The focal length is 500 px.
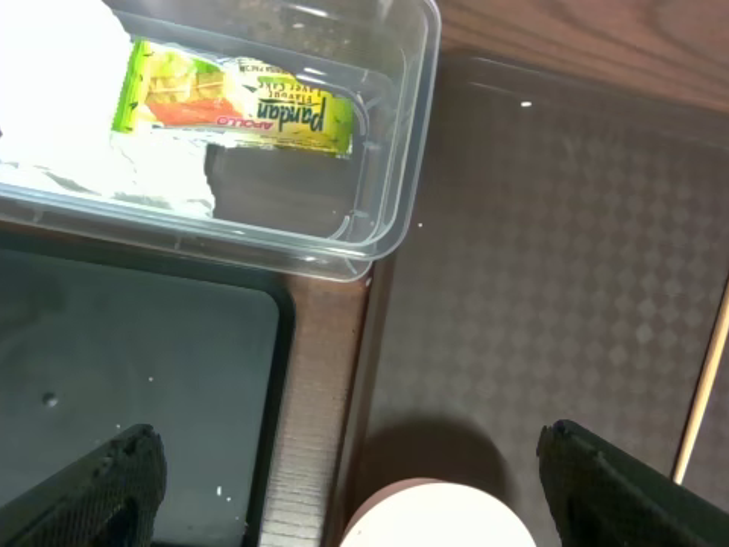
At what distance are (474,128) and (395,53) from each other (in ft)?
0.309

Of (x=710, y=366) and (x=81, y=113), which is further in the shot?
(x=710, y=366)

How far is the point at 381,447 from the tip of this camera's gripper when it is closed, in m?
0.226

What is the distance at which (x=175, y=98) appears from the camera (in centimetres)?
27.9

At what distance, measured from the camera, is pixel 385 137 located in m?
0.312

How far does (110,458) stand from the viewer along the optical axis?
0.078 meters

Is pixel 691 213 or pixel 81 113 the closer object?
pixel 81 113

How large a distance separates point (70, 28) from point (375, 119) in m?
0.182

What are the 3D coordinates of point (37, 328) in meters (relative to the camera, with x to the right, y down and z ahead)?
(-0.195, 0.033, 0.286)

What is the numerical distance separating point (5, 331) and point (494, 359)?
30.2cm

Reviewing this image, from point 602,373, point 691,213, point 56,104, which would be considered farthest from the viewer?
point 691,213

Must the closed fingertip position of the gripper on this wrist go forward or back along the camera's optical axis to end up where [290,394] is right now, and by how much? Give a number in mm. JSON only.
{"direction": "forward", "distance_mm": 209}

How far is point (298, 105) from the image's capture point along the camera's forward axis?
306 millimetres

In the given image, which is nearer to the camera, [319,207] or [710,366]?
[319,207]

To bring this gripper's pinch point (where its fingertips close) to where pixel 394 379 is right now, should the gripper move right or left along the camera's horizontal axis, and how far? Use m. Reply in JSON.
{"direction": "right", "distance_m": 0.023}

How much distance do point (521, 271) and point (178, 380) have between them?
232mm

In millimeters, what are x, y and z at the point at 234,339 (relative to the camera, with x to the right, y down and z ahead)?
(-80, 41, 303)

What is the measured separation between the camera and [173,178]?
287mm

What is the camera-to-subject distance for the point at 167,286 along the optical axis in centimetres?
30.0

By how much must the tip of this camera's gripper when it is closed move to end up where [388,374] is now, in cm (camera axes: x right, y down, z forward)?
(1.9, 3.0, 21.9)

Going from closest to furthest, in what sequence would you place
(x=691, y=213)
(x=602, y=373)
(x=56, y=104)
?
(x=56, y=104)
(x=602, y=373)
(x=691, y=213)

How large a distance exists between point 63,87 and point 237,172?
4.13 inches

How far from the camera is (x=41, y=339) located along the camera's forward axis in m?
0.286

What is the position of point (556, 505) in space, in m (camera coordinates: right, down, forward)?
(0.033, 0.039, 0.084)

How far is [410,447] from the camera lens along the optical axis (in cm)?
31.1

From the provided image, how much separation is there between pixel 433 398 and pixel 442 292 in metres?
0.069

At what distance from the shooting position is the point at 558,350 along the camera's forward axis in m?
0.333
